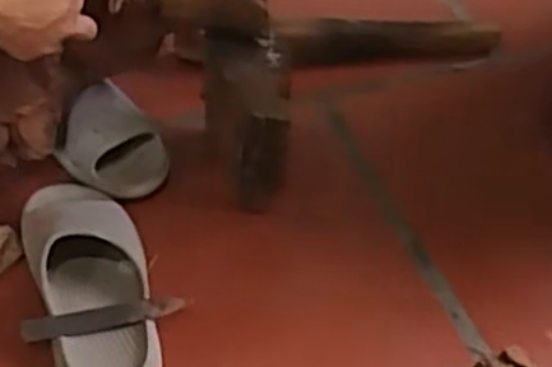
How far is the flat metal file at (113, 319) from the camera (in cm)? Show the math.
Endpoints: (21, 333), (187, 304)
True size ~ 14.5 cm
Size in the image = sqrt((187 - 21)**2 + (333 - 304)**2) = 169 px
Focal length ~ 890 px
Depth = focal length * true size / size in the image = 890 * 14.5 / 169 = 76.4 cm
